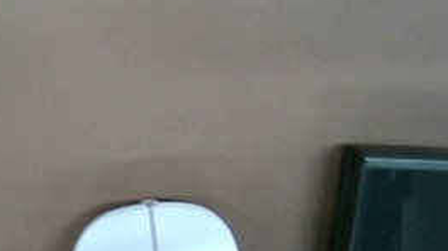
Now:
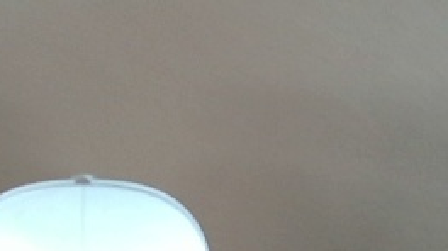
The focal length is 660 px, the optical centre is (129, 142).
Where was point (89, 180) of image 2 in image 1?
moved
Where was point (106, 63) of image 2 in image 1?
out of view
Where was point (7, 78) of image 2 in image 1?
out of view
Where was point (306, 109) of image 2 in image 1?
out of view
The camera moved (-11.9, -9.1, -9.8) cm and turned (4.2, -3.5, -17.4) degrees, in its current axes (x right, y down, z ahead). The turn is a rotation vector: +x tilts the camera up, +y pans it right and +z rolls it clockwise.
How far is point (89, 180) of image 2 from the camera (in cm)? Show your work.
Same point in image 1: it moved, so can't triangulate
Estimated depth ≈ 14.2 cm
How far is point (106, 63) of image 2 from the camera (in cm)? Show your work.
Same point in image 1: out of view, so can't triangulate
Estimated depth ≈ 29.1 cm
